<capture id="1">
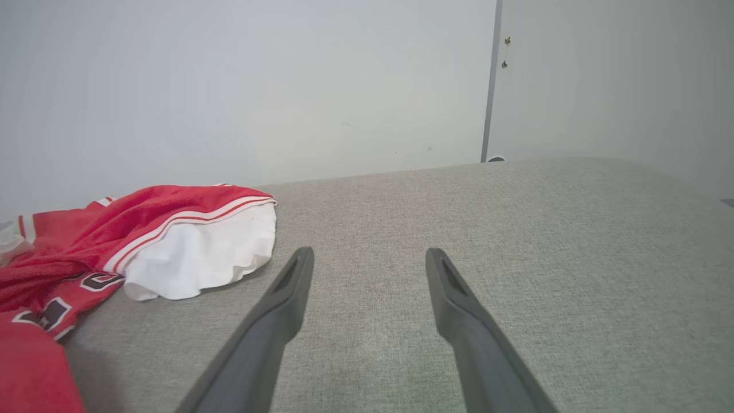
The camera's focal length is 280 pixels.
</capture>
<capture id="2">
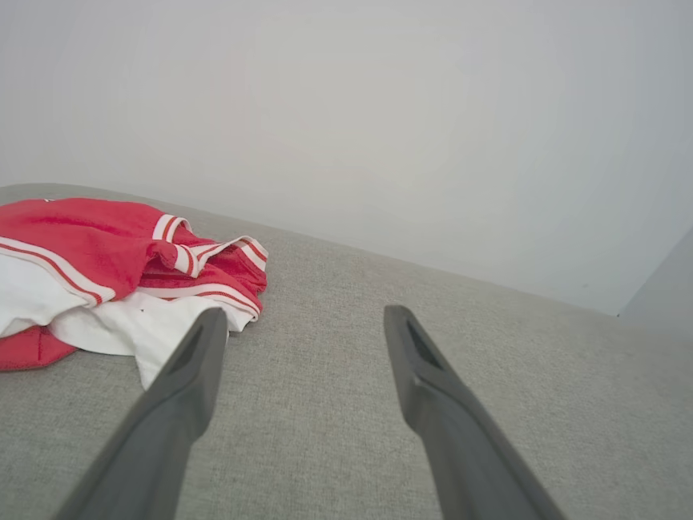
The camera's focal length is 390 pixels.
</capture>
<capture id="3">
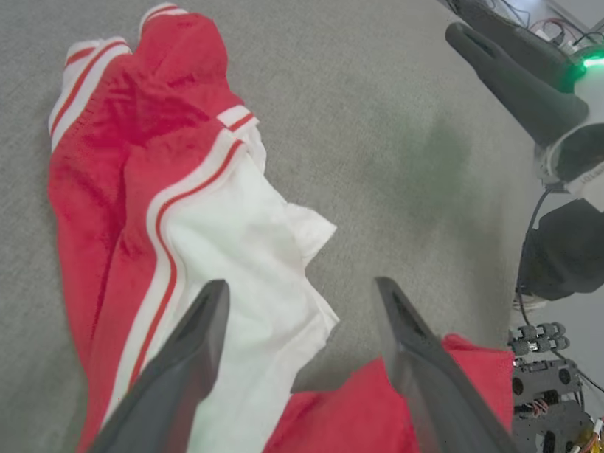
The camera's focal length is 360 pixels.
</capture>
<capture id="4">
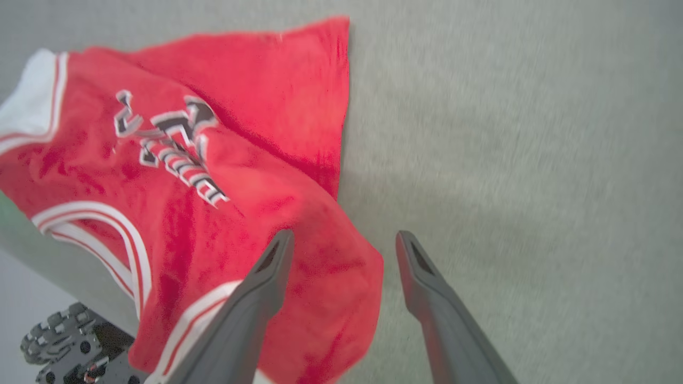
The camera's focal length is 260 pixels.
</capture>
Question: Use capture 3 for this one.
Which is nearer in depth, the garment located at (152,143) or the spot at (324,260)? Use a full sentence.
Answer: The nearer to the camera, of the garment located at (152,143) and the spot at (324,260), is the garment located at (152,143).

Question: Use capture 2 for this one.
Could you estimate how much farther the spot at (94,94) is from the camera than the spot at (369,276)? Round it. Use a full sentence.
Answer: Compared with the spot at (369,276), the spot at (94,94) is farther from the lens by 14 cm.

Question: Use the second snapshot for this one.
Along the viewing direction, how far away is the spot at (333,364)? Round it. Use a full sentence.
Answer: The spot at (333,364) has a depth from the camera of 28 cm.

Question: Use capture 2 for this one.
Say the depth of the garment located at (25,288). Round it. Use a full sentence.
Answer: The depth of the garment located at (25,288) is 22 cm.

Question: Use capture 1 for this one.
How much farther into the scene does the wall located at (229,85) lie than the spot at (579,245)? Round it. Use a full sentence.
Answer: The distance from the camera to the wall located at (229,85) exceeds that to the spot at (579,245) by 29 cm.

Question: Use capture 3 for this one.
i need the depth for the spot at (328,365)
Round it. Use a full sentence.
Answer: Judging by eye, the spot at (328,365) is 21 cm from the camera.

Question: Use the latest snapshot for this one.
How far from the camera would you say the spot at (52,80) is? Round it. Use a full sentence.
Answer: In camera coordinates, the spot at (52,80) has a depth of 25 cm.

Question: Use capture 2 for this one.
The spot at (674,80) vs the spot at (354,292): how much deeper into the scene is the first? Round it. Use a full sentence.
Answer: The depth offset of the spot at (674,80) relative to the spot at (354,292) is 23 cm.

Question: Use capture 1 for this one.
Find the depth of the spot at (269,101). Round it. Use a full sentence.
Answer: The distance from the camera to the spot at (269,101) is 51 cm.

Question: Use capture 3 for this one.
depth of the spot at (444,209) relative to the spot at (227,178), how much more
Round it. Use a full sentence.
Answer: Measured from the camera, the spot at (444,209) sits behind the spot at (227,178) by 14 cm.

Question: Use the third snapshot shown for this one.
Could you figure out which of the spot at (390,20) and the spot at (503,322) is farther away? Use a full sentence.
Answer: When the spot at (390,20) and the spot at (503,322) are compared by camera distance, the farther is the spot at (390,20).

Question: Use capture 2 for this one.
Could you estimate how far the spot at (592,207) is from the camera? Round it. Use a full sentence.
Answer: In camera coordinates, the spot at (592,207) has a depth of 68 cm.

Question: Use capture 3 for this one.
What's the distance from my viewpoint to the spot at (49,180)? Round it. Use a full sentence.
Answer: The spot at (49,180) sits 19 cm from the camera.

